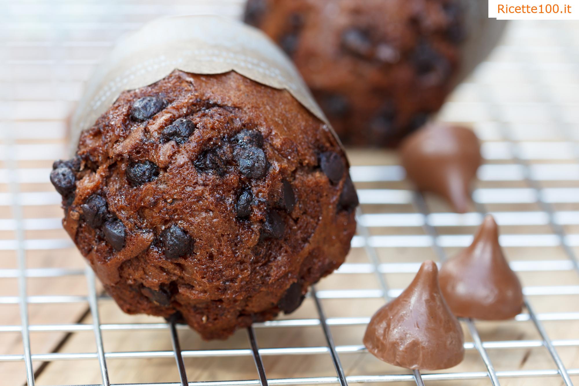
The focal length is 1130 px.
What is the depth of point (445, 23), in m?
0.301
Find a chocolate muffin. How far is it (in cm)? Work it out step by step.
Pixel: (208, 200)
Edges: (55, 186), (353, 216)
Apparent span = sqrt((353 - 55)^2 + (216 - 186)^2) = 300 px
True span: about 6.1 cm
Distance = focal length * true span / apparent span = 1130 * 6.1 / 300 = 23.0 cm
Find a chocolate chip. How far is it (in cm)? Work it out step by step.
Pixel: (430, 64)
Edges: (416, 46), (443, 82)
Apparent span = sqrt((443 - 416)^2 + (82 - 46)^2) = 45 px
True span: about 1.2 cm
Distance = focal length * true span / apparent span = 1130 * 1.2 / 45 = 30.1 cm
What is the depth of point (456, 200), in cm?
29.5
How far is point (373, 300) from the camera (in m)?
0.269
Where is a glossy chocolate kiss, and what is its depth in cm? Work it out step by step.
Pixel: (417, 327)
Edges: (401, 366), (435, 264)
Apparent span = sqrt((435 - 401)^2 + (366 - 264)^2) = 108 px
True span: about 2.2 cm
Distance = focal length * true span / apparent span = 1130 * 2.2 / 108 = 23.0 cm
